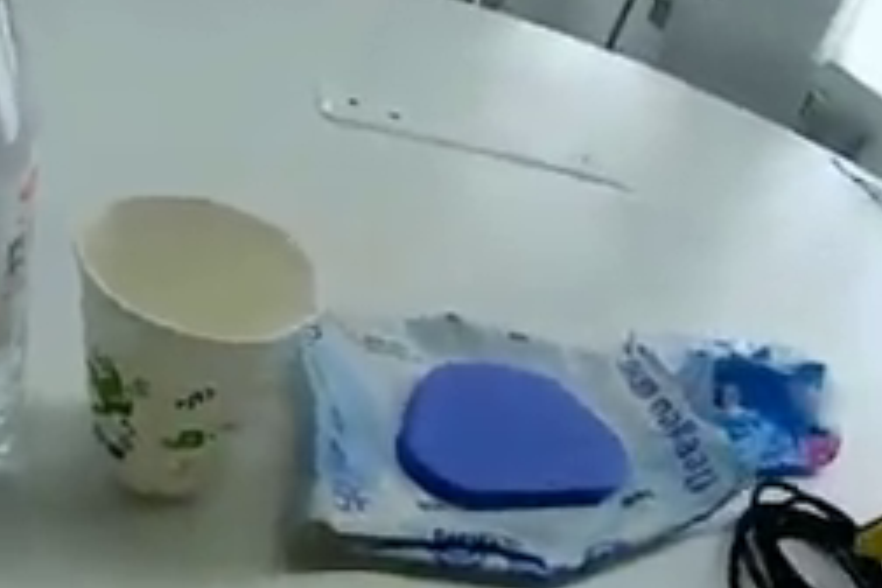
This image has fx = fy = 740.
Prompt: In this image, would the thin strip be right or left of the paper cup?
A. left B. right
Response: B

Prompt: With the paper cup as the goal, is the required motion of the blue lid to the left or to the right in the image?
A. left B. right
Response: A

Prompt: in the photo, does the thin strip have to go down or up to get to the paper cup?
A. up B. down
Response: B

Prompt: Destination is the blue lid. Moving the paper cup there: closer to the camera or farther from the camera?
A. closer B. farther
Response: B

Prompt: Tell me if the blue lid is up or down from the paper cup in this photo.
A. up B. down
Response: B

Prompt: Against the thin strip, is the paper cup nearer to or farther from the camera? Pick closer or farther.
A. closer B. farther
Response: A

